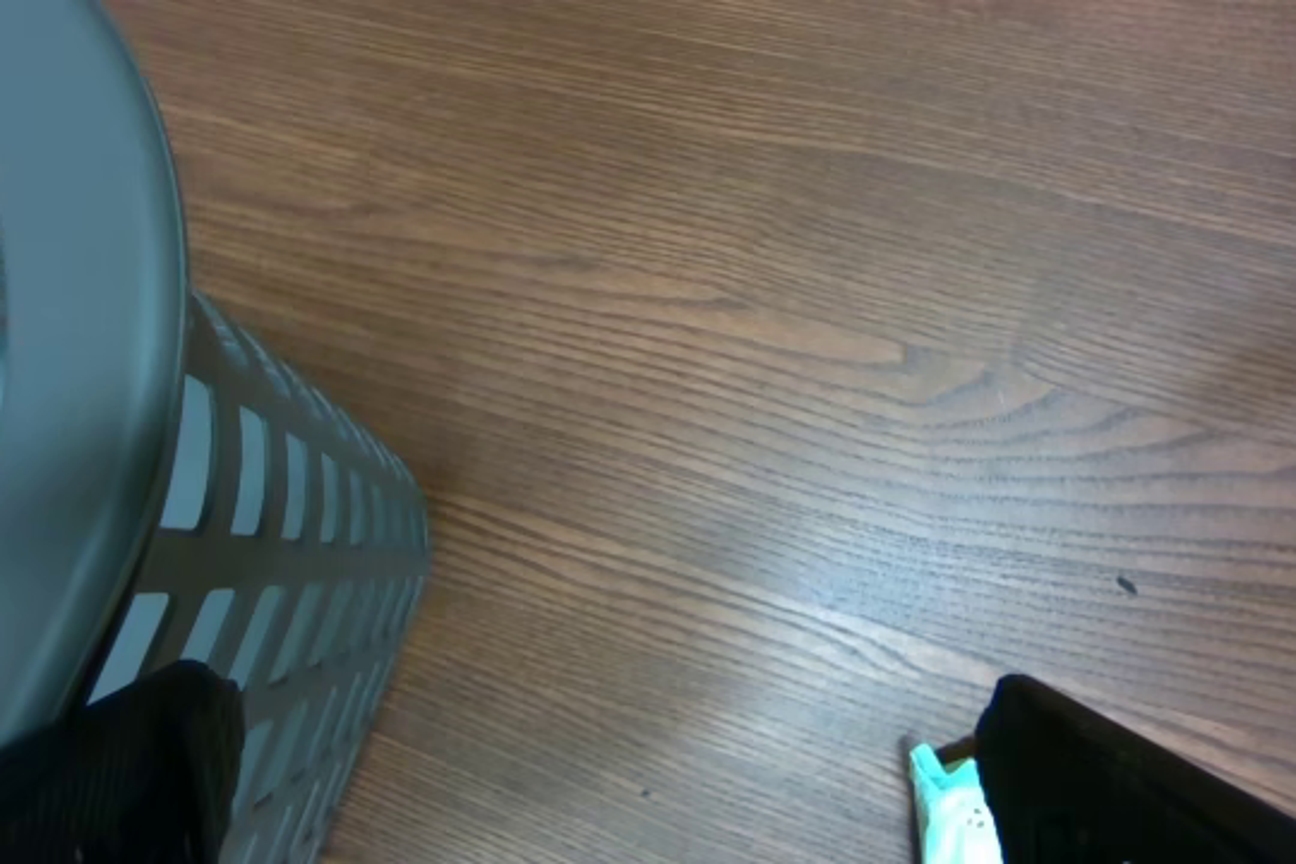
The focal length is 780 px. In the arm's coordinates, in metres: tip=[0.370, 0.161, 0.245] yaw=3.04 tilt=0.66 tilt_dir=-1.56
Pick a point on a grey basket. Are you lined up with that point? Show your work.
Grey basket: at (123, 507)
Where the gripper would land if lowered vertically: (650, 624)
Offset right in the picture ≈ -0.047 m
Offset up in the picture ≈ 0.022 m
Picture right, in the arm's axes = (cos(yaw), sin(yaw)) = (cos(3.04), sin(3.04)) = (-0.995, 0.101)
Picture up, in the arm's axes = (-sin(yaw), cos(yaw)) = (-0.101, -0.995)
Move = offset right × picture right + offset up × picture up = -0.047 × (-0.995, 0.101) + 0.022 × (-0.101, -0.995) = (0.045, -0.027) m
New position = tip + move = (0.370, 0.161) + (0.045, -0.027) = (0.415, 0.134) m
Distance to move = √(0.045² + (-0.027)²) = 0.052 m
Lined up (within 0.02 m)? 0.052 ≥ 0.02, so no
